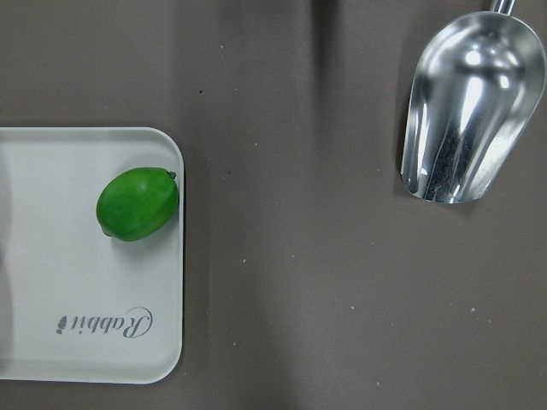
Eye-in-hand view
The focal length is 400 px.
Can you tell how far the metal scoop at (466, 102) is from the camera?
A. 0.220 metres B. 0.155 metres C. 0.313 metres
C
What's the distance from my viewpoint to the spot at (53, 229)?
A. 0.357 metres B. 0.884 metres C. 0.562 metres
A
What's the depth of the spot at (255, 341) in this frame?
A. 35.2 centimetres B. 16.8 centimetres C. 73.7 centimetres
A
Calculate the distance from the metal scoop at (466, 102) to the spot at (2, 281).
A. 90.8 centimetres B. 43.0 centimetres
B
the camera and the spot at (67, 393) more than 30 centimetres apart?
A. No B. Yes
B
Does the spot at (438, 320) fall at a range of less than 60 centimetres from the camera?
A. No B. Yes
B
